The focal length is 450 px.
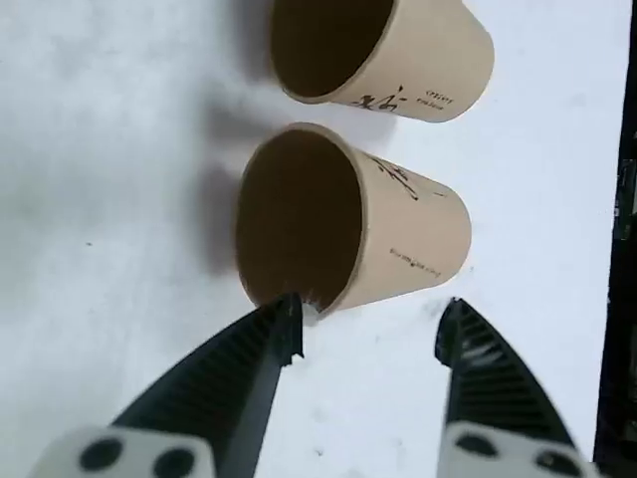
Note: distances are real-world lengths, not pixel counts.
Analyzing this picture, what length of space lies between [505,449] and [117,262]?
0.141 meters

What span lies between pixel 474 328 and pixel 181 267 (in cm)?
11.7

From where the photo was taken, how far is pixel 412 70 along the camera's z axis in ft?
0.532

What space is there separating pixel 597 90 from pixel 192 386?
0.446 metres

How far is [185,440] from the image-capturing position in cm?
7.6

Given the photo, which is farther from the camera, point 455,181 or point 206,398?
point 455,181

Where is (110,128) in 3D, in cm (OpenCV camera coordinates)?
(-7.3, -3.8, 16.5)

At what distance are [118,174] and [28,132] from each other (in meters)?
0.031

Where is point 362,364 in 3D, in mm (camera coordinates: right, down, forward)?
(26, 70, 239)

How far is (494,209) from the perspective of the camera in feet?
1.017

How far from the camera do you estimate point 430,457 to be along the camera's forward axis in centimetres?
27.4

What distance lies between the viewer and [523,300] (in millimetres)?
334

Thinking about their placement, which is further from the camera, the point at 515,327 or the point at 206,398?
the point at 515,327

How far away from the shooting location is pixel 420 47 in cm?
15.7

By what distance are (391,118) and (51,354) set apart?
7.67 inches

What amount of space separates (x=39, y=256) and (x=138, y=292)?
3.5cm

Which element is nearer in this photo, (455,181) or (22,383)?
(22,383)

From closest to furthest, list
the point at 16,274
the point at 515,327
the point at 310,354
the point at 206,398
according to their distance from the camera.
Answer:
1. the point at 206,398
2. the point at 16,274
3. the point at 310,354
4. the point at 515,327

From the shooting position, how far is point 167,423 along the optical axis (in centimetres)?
8.3

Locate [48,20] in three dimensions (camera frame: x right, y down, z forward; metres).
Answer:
(-0.090, -0.072, 0.153)

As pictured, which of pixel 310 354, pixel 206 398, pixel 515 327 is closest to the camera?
pixel 206 398

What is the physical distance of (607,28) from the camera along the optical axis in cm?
41.5

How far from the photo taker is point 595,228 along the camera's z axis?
15.86 inches
